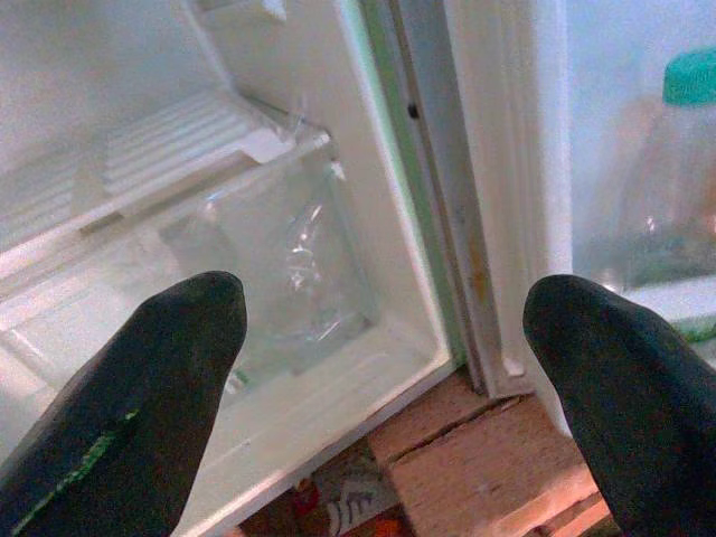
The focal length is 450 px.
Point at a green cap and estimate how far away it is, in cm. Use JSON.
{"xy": [689, 75], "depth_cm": 20.4}
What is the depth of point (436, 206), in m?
0.30
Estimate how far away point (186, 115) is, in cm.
38.9
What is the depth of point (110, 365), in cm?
6.4
